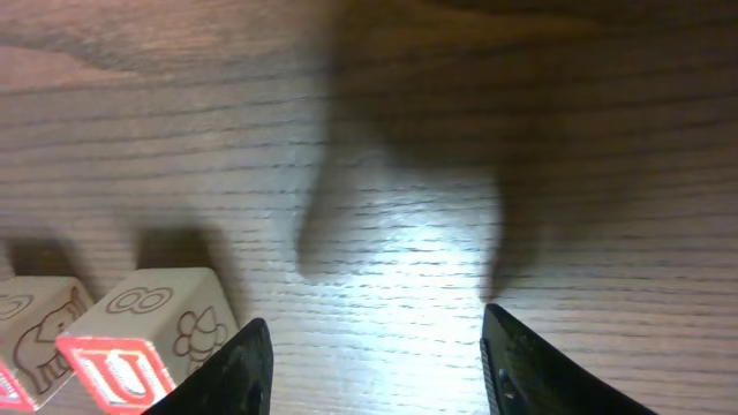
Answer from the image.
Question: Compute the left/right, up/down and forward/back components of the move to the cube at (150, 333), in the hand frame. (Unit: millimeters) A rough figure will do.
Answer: For the tool tip to get to the cube at (150, 333), move it 54 millimetres to the left, 3 millimetres up and 1 millimetre back.

